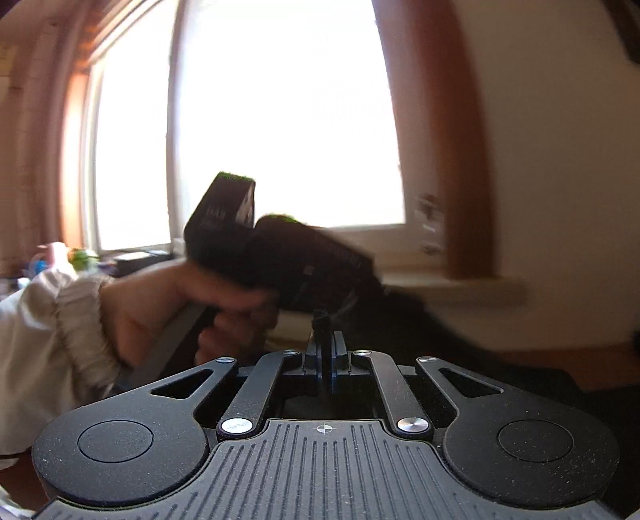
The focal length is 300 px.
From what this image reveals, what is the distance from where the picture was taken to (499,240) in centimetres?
40.1

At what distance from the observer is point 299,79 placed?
0.564 metres

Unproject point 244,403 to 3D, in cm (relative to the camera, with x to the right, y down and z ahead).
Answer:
(-2.1, 3.1, 6.6)

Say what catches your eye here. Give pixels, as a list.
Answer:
- white sleeve [43,332]
- bright window [279,119]

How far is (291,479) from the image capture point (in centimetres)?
4.4

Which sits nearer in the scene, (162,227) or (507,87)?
(507,87)

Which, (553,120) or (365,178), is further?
(365,178)

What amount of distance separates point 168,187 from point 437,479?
0.865 m

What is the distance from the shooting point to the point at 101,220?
0.953 m

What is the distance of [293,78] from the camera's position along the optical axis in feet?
1.864

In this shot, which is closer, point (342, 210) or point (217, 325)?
point (217, 325)

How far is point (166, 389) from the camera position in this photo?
6.9cm

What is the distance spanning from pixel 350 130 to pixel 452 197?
0.845 ft

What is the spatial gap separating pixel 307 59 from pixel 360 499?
0.747 metres

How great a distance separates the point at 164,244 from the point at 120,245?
32.8 centimetres

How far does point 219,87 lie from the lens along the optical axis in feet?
2.108

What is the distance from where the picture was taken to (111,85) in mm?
871

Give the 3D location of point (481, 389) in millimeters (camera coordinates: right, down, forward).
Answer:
(43, 32, 72)
